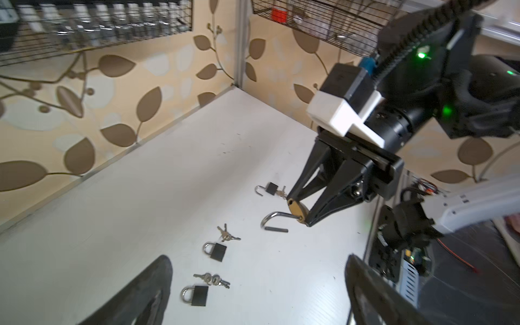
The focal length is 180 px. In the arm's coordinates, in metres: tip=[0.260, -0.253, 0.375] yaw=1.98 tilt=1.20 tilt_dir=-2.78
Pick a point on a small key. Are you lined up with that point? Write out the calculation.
Small key: at (206, 276)
Where the gripper would land if lowered vertically: (235, 318)
Offset right in the picture ≈ -0.067 m
Offset up in the picture ≈ 0.065 m
Picture right, in the arm's axes = (cos(yaw), sin(yaw)) = (cos(1.98), sin(1.98)) = (-0.398, 0.917)
Picture up, in the arm's axes = (-sin(yaw), cos(yaw)) = (-0.917, -0.398)
Move = offset right × picture right + offset up × picture up = -0.067 × (-0.398, 0.917) + 0.065 × (-0.917, -0.398) = (-0.033, -0.087) m
Target = tip + move = (0.260, -0.253) + (-0.033, -0.087) = (0.227, -0.340) m
Length of the move = √((-0.033)² + (-0.087)²) = 0.093 m
Lined up (within 0.02 m)? 0.093 ≥ 0.02, so no
